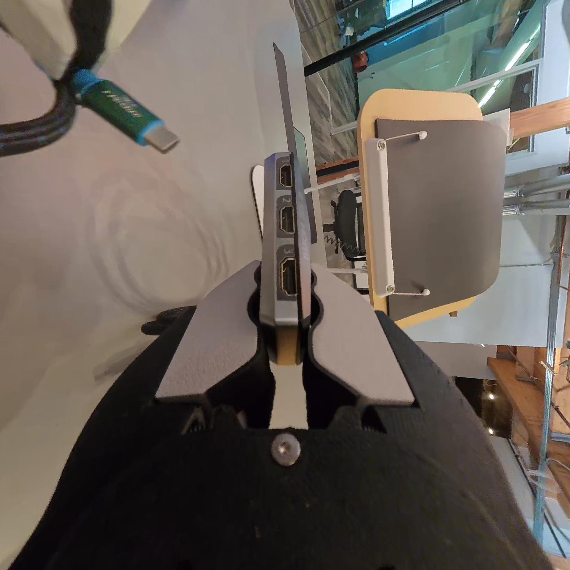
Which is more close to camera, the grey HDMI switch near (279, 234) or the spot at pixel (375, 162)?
The grey HDMI switch near (279, 234).
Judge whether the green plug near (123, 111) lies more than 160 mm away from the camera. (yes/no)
No.
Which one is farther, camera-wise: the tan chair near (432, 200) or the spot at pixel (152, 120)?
The tan chair near (432, 200).
